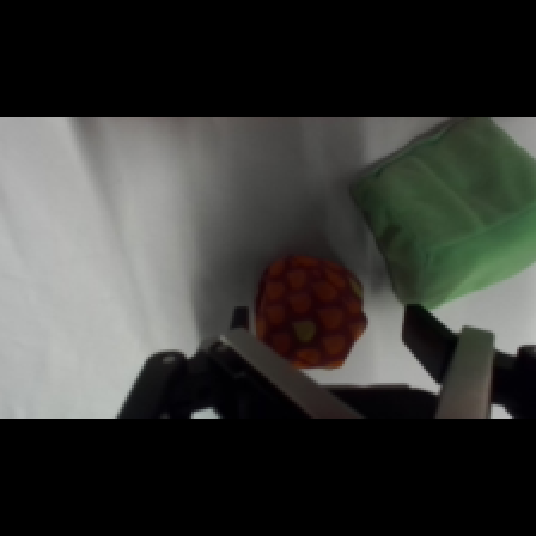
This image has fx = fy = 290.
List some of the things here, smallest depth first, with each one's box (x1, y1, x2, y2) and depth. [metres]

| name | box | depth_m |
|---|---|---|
| orange patterned ball | [256, 256, 368, 368] | 0.146 |
| green fabric cube | [352, 117, 536, 309] | 0.148 |

